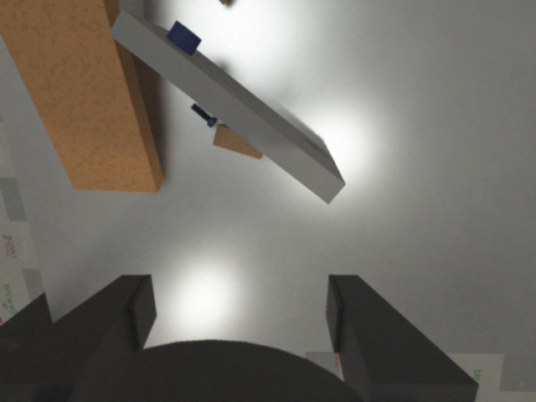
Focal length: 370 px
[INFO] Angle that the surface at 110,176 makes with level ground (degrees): 25
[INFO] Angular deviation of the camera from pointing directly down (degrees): 17
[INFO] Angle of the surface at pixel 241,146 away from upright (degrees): 90
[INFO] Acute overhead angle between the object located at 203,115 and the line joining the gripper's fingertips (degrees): 40
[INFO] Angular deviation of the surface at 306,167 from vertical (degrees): 90
